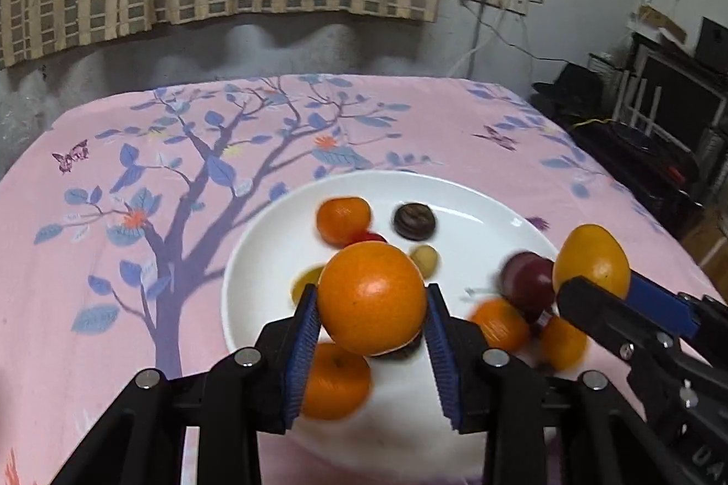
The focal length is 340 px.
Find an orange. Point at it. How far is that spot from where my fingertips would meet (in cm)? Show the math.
Where the fingertips would meet: pixel (369, 299), depth ≈ 13.1 cm
Orange: pixel (370, 291), depth ≈ 10.0 cm
Ahead = object depth − fingertip depth = 10.0 − 13.1 = -3.1 cm
Right of the fingertips ≈ 0.0 cm
Down from the fingertips ≈ -1.1 cm
Straight-line distance = √(ahead² + right² + down²) = √((-3.1)² + 0.0² + (-1.1)²) = 3.3 cm
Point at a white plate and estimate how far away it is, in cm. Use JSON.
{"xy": [401, 433], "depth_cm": 15.8}
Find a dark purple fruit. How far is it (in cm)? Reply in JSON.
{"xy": [526, 276], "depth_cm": 19.2}
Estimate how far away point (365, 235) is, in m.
0.248
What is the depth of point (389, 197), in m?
0.305
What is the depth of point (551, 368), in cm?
17.2
